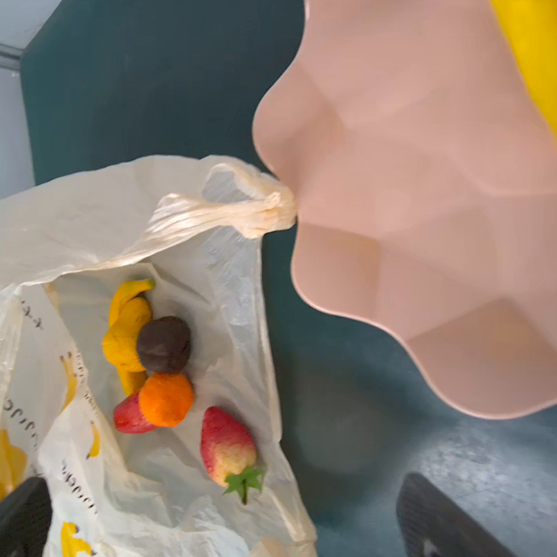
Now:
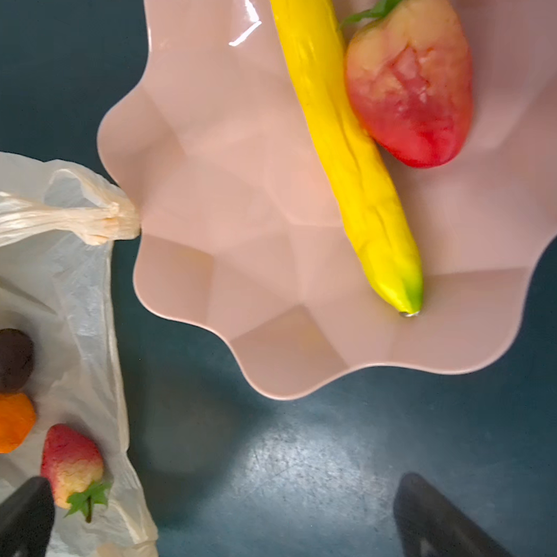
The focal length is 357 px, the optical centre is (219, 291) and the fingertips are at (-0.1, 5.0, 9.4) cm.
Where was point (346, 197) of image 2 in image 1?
out of view
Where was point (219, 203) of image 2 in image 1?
[387, 180]
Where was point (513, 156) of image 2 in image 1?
out of view
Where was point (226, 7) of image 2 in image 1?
out of view
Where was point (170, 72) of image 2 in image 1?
[328, 40]
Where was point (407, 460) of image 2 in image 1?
out of view
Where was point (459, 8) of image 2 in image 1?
out of view
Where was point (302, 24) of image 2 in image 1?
out of view
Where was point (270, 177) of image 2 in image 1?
[456, 140]
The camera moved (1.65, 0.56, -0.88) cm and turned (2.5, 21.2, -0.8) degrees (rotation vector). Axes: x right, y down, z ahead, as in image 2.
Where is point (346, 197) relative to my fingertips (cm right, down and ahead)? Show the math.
Same point in image 1: out of view, so can't triangulate
Depth by eye ≈ 20.4 cm
Right of the camera ≈ 7.2 cm
Down from the camera ≈ -5.0 cm
Offset = (right, down, depth) − fingertips = (7.2, -5.0, 20.4) − (-0.1, 5.0, 9.4) = (7.3, -10.0, 11.0) cm
Is that point where the fingertips would close? no
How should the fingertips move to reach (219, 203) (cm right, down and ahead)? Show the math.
Same point in image 1: (387, 180)
Lens distortion: small
With the camera's turn undone = (387, 180) rotated by (-2.5, -21.2, 0.8) degrees = (244, 208)
Shift in x = 244 − 219 = 25 px
Pixels from centre = 244 − 219 = 25 px
Depth = (focal length × move right − pixels from centre × move ahead) ÷ shift = (357 × 1.65 − 25 × (-0.88)) ÷ 25 = (589.05 − (-22)) ÷ 25 = 611.05 ÷ 25 = 24.4 cm
Right of the camera ≈ 0.0 cm
Down from the camera ≈ -5.6 cm
Offset = (right, down, depth) − fingertips = (0.0, -5.6, 24.4) − (-0.1, 5.0, 9.4) = (0.1, -10.6, 15.0) cm
Is that point where the fingertips would close? no
